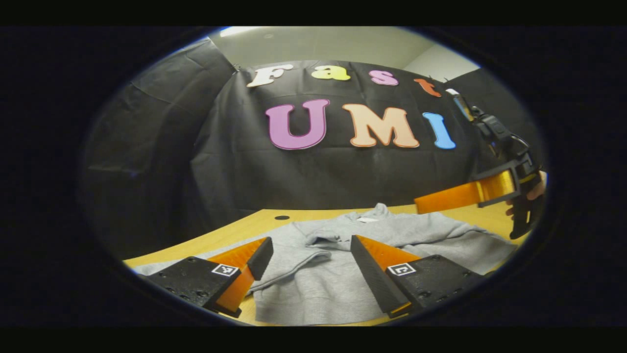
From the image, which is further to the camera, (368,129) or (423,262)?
(368,129)

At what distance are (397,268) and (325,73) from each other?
0.95 m

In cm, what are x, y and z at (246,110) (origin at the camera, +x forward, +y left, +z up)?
(67.4, 34.1, 40.4)

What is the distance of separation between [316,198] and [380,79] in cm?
81.5

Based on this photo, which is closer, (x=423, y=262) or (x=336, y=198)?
(x=423, y=262)

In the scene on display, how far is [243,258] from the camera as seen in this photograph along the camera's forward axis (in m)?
0.09

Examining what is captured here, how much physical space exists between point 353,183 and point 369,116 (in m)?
0.35

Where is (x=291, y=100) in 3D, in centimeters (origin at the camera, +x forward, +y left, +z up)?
(67.7, 11.0, 44.9)

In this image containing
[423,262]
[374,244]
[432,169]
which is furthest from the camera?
[432,169]

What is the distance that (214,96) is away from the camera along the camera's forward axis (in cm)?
65.3

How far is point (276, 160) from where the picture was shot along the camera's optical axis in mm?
678

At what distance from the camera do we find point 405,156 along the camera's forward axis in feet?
1.96

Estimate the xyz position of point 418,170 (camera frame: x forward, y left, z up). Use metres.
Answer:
(0.576, -0.462, 0.049)

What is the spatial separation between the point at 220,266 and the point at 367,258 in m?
0.10

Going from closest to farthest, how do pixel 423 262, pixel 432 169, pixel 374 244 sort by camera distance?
pixel 423 262
pixel 374 244
pixel 432 169

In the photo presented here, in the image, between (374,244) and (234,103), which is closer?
(374,244)

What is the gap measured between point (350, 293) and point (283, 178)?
59.8 cm

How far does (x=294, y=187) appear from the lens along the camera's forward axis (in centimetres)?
67.8

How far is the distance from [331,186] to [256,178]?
0.34m

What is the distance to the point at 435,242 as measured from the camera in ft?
0.66

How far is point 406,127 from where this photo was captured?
23.86 inches

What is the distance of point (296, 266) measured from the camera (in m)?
0.17

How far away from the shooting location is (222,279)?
56mm
